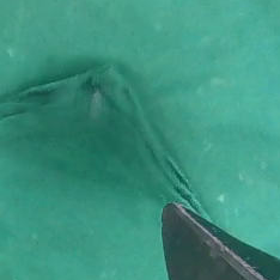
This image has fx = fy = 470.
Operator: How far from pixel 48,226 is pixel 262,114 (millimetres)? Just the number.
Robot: 99
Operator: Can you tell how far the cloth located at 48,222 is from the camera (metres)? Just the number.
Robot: 0.198
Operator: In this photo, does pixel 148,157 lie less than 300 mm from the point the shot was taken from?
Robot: yes
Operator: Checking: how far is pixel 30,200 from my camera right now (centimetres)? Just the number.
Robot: 19.3
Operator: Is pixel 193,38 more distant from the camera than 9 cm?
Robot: yes
